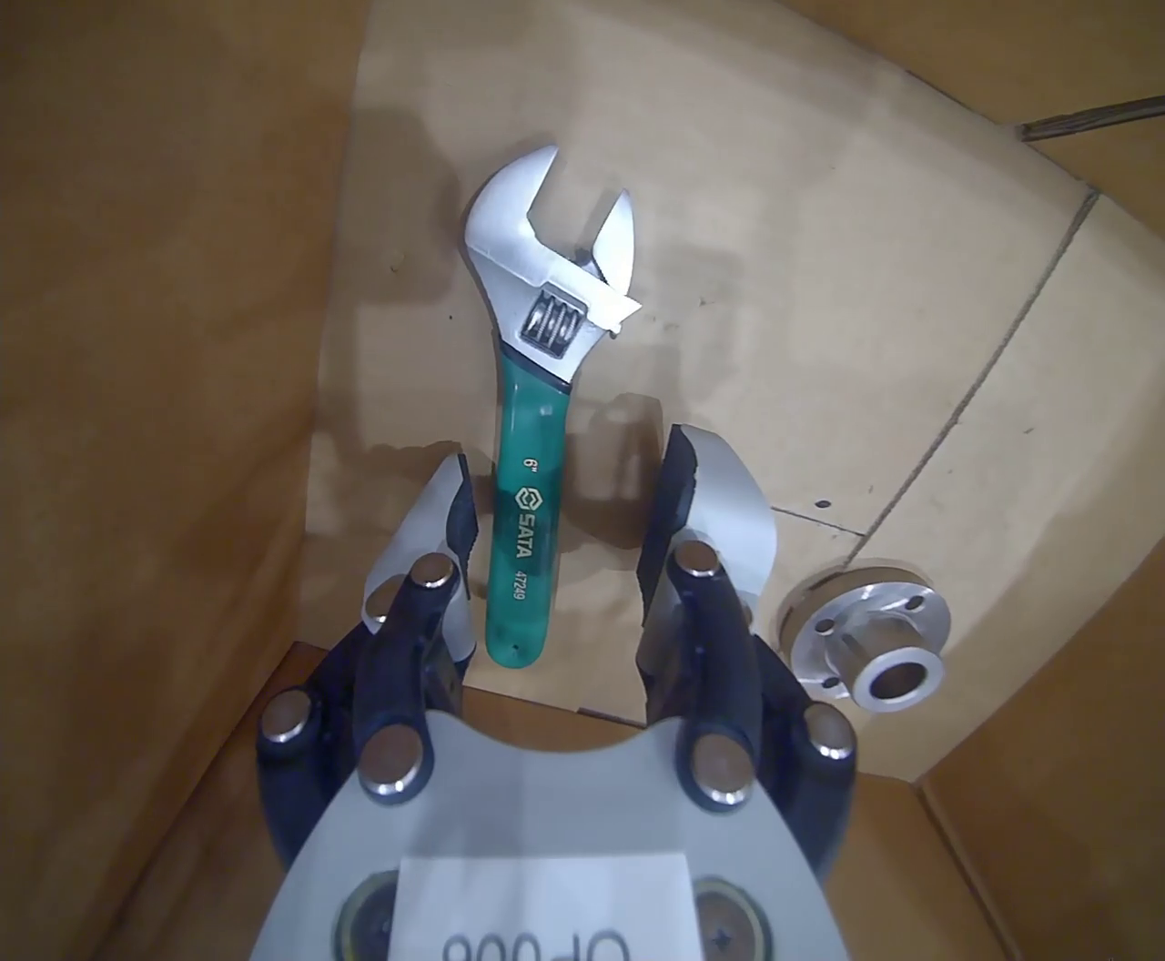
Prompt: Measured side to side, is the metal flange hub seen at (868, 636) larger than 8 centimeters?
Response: Nope

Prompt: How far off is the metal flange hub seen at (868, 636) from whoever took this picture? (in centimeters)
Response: Approximately 13.8 centimeters

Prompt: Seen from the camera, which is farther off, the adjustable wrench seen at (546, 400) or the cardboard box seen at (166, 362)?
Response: The adjustable wrench

